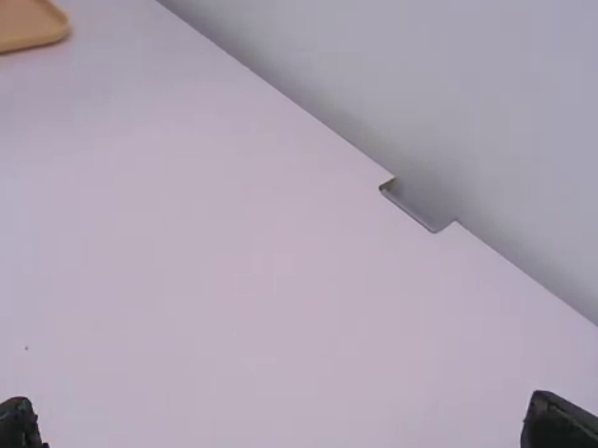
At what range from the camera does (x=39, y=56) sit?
1.575 ft

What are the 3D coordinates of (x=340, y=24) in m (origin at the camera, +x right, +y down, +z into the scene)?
(0.039, -0.185, 0.470)

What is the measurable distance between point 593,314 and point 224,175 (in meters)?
0.32

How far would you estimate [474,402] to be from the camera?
30.5cm

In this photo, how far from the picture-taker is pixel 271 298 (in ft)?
1.08

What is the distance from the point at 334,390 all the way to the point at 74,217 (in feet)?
0.70

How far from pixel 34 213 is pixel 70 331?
0.10 meters

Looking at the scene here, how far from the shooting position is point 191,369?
0.28 meters

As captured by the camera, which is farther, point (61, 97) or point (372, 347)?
point (61, 97)

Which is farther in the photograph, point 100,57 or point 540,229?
point 100,57

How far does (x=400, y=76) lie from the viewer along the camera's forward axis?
446 millimetres

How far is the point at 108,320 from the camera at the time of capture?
293mm

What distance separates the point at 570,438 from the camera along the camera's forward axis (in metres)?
0.08

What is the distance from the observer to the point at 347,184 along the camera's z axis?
0.43 m

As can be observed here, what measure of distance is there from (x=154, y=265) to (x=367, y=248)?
159 mm

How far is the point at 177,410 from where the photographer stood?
26.4 centimetres

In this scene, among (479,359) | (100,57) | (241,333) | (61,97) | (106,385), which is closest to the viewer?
(106,385)

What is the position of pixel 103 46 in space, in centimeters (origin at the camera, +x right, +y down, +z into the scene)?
(-20.4, -18.6, 51.6)

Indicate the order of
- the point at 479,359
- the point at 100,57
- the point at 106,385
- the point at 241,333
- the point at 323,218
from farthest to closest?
the point at 100,57
the point at 323,218
the point at 479,359
the point at 241,333
the point at 106,385

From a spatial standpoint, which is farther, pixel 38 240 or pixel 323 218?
pixel 323 218

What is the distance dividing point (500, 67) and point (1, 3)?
0.51m

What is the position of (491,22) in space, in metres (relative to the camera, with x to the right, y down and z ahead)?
(0.142, -0.149, 0.377)

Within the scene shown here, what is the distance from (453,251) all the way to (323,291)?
0.405 feet
